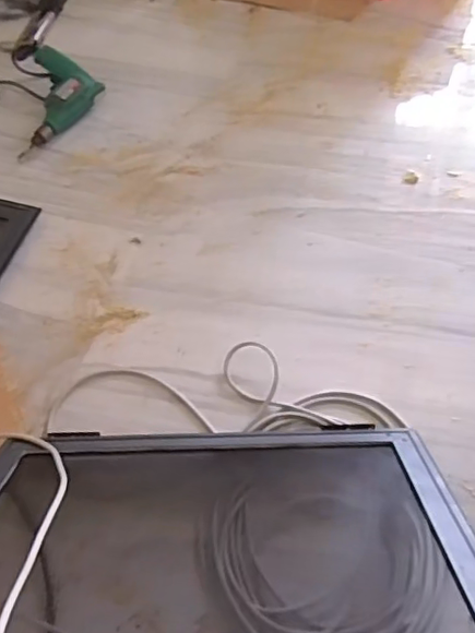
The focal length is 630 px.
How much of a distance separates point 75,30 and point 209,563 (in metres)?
1.25

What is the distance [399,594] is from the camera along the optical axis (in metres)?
0.78

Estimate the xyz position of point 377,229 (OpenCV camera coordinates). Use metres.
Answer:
(0.241, -0.150, 1.103)

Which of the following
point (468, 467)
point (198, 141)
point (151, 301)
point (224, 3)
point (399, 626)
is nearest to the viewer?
point (399, 626)

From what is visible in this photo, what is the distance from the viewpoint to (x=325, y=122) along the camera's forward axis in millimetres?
1290

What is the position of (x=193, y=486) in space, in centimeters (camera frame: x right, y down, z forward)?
(-5.9, 22.7, 84.5)

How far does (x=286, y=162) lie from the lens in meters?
1.23

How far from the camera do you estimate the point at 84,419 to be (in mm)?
931

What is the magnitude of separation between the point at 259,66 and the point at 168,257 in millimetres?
572

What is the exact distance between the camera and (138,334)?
100.9 centimetres

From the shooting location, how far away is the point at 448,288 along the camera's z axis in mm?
1049

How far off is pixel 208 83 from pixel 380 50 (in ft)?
1.29

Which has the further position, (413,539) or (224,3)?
(224,3)

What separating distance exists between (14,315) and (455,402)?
0.70 metres

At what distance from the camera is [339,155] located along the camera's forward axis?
1235mm

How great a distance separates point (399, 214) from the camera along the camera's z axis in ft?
3.69

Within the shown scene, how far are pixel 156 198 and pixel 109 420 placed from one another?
0.45m

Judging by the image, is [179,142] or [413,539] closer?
[413,539]

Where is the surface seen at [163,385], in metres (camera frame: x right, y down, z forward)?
(-0.113, 0.105, 0.960)

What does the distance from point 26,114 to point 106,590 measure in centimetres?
98.8

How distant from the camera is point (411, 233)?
110.1 cm

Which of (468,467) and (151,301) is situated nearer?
(468,467)

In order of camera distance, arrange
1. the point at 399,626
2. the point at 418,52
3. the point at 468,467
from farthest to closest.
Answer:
the point at 418,52
the point at 468,467
the point at 399,626
